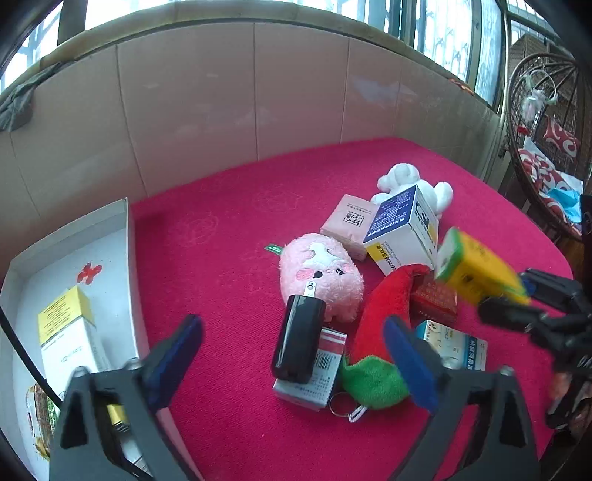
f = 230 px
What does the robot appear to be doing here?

Sorting items into a box

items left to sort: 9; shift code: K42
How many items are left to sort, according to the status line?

9 items

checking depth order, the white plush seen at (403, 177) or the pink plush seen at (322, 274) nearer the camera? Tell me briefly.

Should be the pink plush.

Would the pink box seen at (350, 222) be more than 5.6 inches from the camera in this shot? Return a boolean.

True

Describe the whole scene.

Small boxes, plush toys and a black device are piled on a bright pink-red cloth, with an open white box holding a few items on the left. Dark gripper fingers reach in from the bottom, and another gripper on the right is by a yellow and green box. Behind the cloth are a pale panelled surface, windows and a round woven chair with patterned cushions.

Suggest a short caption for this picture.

Robot grippers over assorted small items

